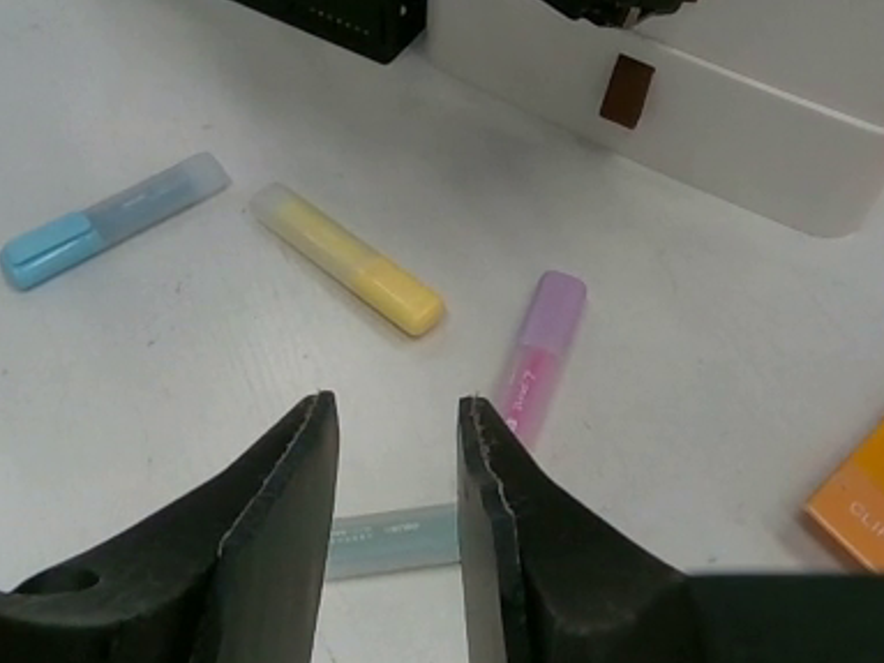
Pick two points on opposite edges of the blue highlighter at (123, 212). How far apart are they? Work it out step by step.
Real size ~ 12.1 cm
Endpoints: (3, 273), (220, 165)
Size in pixels = sqrt((220 - 3)**2 + (273 - 165)**2) = 242 px
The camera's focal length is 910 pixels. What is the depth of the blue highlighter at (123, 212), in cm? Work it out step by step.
Depth = focal length * real size / size in pixels = 910 * 12.1 / 242 = 45.5 cm
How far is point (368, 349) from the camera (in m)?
0.424
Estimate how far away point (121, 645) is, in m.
0.048
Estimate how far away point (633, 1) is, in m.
0.339
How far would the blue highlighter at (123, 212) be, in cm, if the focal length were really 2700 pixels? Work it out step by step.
Depth = focal length * real size / size in pixels = 2700 * 12.1 / 242 = 135.0 cm
